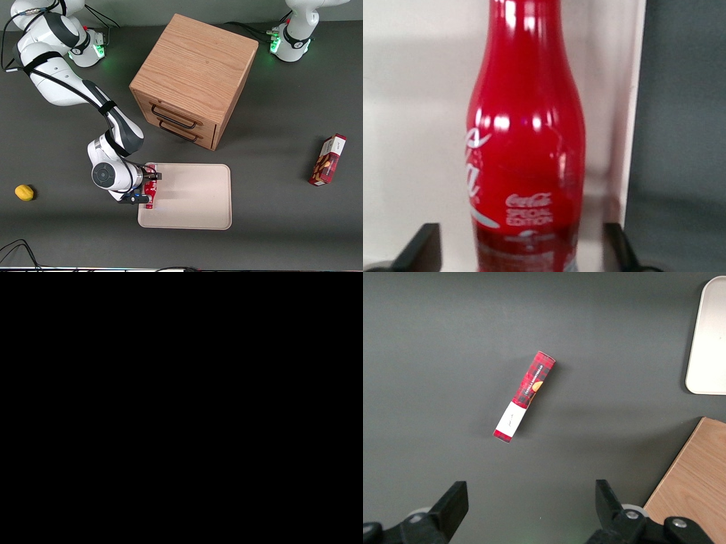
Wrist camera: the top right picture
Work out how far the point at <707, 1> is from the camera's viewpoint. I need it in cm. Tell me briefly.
The point at <707, 1> has a depth from the camera of 15.1 cm.
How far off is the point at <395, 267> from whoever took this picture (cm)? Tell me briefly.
Along the camera's viewing axis, the point at <395, 267> is 11.1 cm out.
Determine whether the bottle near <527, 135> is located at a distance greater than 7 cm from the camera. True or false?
True
